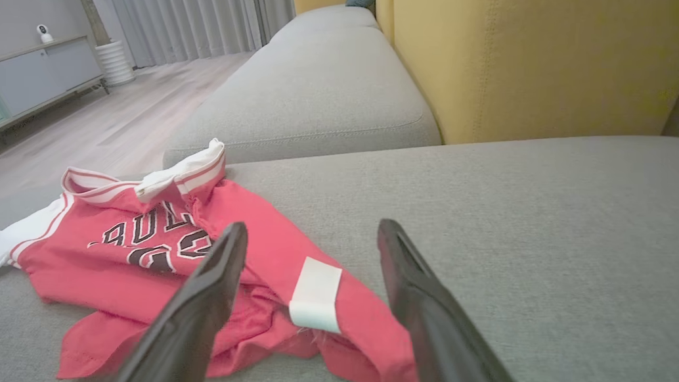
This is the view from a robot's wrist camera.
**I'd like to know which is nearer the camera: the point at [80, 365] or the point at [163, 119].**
The point at [80, 365].

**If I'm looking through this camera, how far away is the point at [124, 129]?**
Approximately 184cm.

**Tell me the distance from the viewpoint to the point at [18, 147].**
Approximately 182cm.

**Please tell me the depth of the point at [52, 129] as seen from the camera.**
Approximately 203cm.

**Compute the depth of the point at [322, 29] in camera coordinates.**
Approximately 152cm.

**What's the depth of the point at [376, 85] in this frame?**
Approximately 71cm.

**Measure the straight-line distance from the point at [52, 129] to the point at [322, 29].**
Approximately 199cm.

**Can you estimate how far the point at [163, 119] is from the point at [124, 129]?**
Approximately 24cm.

